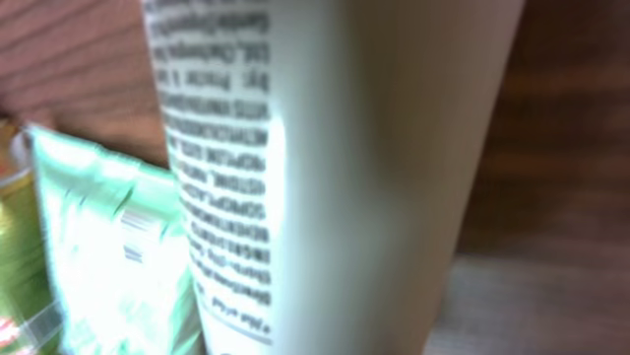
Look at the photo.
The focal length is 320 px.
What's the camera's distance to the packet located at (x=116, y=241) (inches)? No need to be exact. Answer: About 4 in.
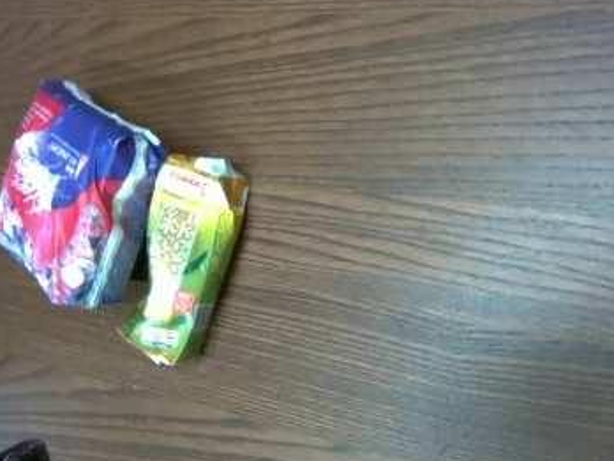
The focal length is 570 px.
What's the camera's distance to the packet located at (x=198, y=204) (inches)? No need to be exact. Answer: About 15 in.
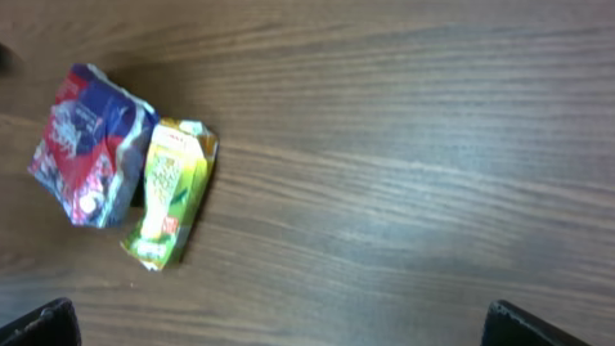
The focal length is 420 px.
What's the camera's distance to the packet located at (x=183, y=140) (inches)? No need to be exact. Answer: About 15 in.
